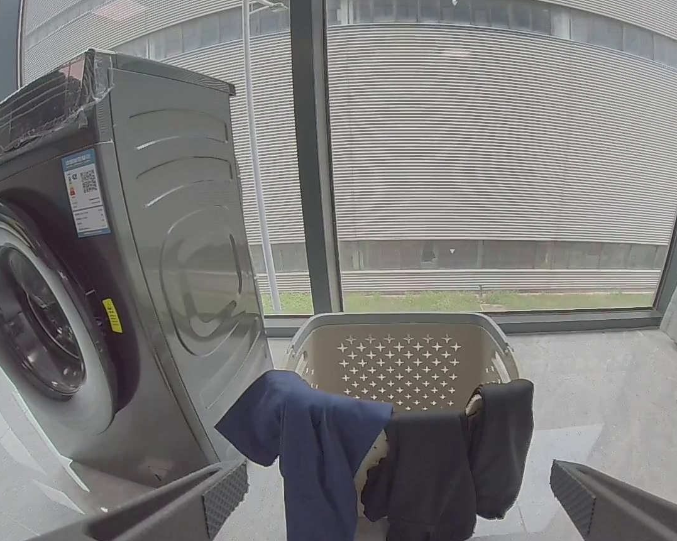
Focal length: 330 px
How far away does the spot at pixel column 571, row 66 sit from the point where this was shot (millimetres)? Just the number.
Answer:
838
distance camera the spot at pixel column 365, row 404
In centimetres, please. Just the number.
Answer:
42.3
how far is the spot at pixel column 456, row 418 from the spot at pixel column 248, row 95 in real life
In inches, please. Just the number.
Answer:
43.0
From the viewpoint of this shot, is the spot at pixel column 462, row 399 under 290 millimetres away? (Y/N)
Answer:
N
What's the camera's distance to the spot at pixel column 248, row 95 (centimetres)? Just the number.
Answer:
101.6
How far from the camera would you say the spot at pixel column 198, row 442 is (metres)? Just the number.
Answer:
0.528
